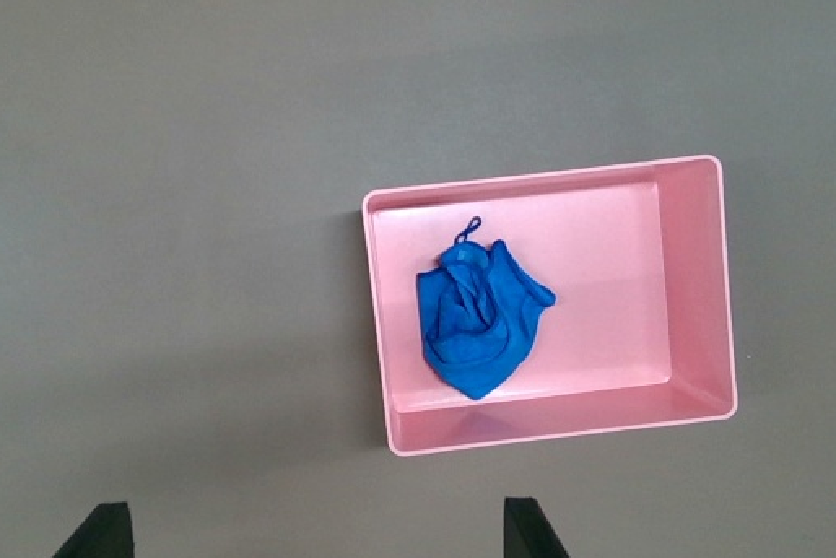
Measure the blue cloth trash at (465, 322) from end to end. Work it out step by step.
Physical span: about 13.1 cm
Opposite edges: (428, 360), (520, 268)
Span in pixels = sqrt((520 - 428)^2 + (360 - 268)^2) = 130 px
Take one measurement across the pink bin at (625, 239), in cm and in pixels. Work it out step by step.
Physical span: about 33.0 cm
Opposite edges: (376, 324), (727, 287)
Span in pixels = sqrt((727 - 376)^2 + (324 - 287)^2) = 353 px
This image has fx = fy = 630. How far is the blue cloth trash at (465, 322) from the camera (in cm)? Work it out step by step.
Depth = focal length * physical span / span in pixels = 630 * 13.1 / 130 = 63.5 cm
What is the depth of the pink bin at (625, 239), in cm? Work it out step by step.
Depth = focal length * physical span / span in pixels = 630 * 33.0 / 353 = 58.9 cm
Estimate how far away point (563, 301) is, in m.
0.654
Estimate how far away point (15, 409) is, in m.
0.663
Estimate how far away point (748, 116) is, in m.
0.638
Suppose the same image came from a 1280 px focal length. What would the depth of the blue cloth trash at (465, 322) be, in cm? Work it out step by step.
Depth = focal length * physical span / span in pixels = 1280 * 13.1 / 130 = 129.0 cm
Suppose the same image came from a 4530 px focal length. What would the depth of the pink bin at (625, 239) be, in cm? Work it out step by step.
Depth = focal length * physical span / span in pixels = 4530 * 33.0 / 353 = 423.5 cm
